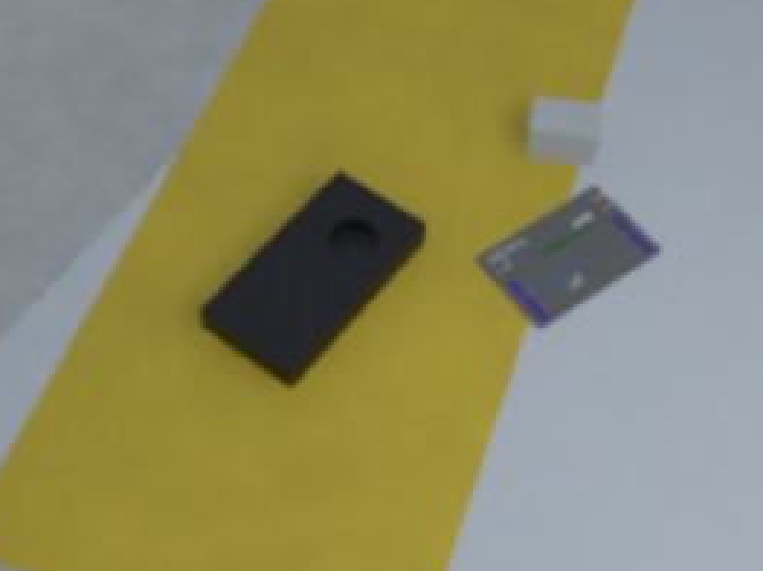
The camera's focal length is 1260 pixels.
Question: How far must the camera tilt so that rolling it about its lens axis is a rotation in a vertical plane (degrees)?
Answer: 56

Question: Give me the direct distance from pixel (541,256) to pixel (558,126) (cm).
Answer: 7.5

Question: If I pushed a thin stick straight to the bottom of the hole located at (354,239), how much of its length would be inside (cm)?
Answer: 0.8

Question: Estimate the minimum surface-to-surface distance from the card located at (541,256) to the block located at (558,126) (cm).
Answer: 1.4

